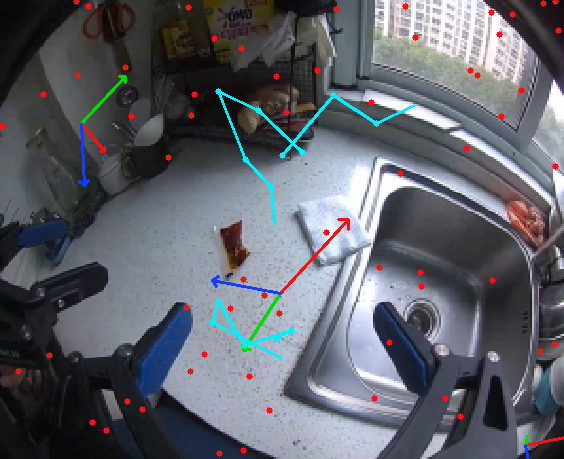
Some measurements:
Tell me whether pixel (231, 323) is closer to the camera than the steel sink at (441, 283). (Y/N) Y
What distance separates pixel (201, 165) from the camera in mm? 391 mm
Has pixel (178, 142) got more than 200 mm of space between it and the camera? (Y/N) Y
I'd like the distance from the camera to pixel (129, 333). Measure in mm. 228 mm
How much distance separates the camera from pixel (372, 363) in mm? 276 mm
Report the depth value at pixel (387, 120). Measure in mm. 350 mm
